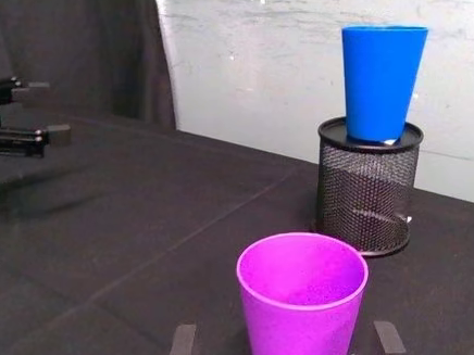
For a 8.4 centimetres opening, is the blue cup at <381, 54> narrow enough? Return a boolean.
True
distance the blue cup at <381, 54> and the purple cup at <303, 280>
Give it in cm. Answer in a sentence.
Taking depth into account, the blue cup at <381, 54> and the purple cup at <303, 280> are 16.9 centimetres apart.
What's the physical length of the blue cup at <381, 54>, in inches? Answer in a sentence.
The span of the blue cup at <381, 54> along its longest direction is 3.3 inches.
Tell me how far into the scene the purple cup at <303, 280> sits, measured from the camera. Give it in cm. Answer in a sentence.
The purple cup at <303, 280> sits 24.5 centimetres from the camera.
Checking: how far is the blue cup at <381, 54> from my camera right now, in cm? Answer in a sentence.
From the lens, the blue cup at <381, 54> is about 29.9 centimetres away.
